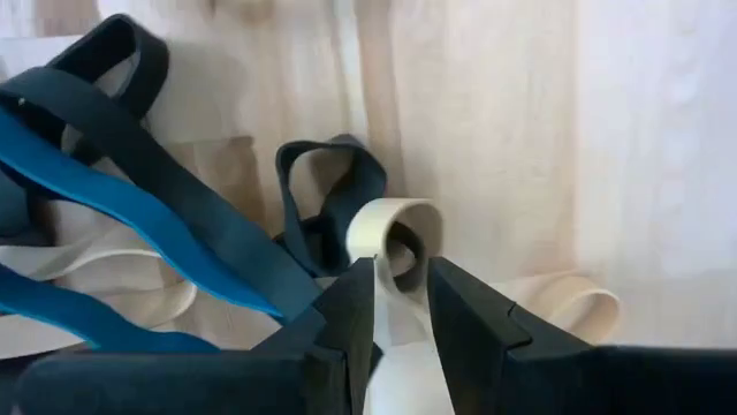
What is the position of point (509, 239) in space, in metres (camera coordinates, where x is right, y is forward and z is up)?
(0.060, 0.163, -0.012)

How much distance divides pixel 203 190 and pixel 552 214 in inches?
5.54

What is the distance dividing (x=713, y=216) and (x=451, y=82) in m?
0.146

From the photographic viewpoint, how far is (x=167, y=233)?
112 mm

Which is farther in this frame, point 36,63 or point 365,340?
point 36,63

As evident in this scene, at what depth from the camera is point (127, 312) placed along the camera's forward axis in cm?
14.1

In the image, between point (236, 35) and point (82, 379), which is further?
point (236, 35)

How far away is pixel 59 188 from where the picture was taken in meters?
0.101

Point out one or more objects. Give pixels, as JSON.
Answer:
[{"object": "dark band", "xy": [328, 186]}, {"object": "tan band", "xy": [366, 234]}]

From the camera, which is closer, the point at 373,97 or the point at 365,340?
the point at 365,340

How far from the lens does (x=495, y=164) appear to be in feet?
0.508

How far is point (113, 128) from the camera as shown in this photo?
0.109m

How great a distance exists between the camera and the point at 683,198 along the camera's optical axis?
17.2 cm

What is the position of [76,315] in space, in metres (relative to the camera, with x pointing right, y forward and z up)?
(-0.095, 0.120, -0.034)

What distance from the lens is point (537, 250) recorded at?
0.544 feet

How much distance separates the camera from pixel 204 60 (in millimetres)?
131

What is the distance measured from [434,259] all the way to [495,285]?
7.6 cm

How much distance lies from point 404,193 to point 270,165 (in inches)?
2.12
